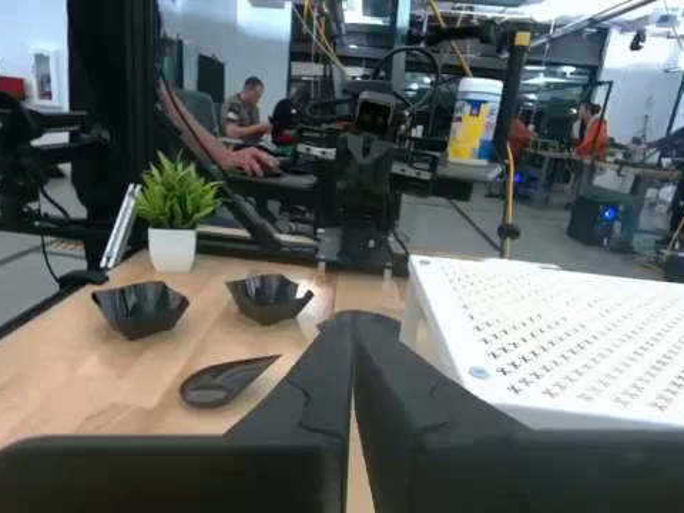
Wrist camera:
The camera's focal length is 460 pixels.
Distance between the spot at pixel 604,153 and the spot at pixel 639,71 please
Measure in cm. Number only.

85.6

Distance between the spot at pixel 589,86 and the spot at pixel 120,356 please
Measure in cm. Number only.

585.5

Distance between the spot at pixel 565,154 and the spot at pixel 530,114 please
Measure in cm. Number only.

60.5

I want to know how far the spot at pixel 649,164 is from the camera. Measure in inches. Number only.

182.4

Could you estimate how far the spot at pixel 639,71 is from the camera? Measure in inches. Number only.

196.1

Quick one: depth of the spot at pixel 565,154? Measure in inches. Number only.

208.1

